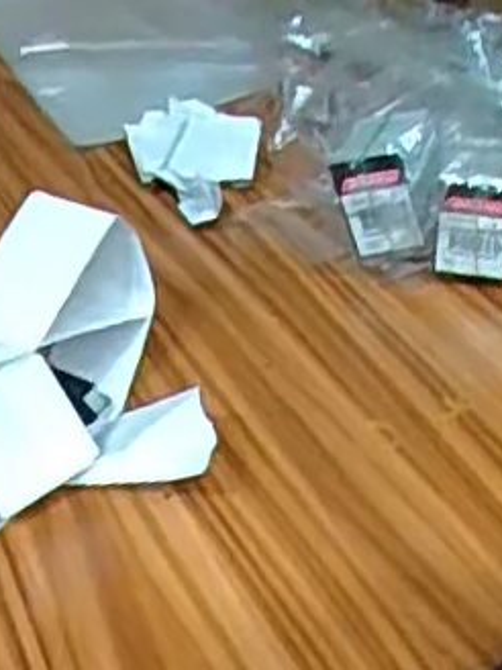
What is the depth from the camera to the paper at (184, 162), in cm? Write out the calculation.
Edges: (124, 133), (261, 133)
True span across the line of sight ≈ 7.4 cm
Span in pixels = 261 − 124 = 137 px
Focal length ≈ 1240 px
Distance = focal length × true span / span in pixels = 1240 × 7.4 / 137 = 67.0 cm
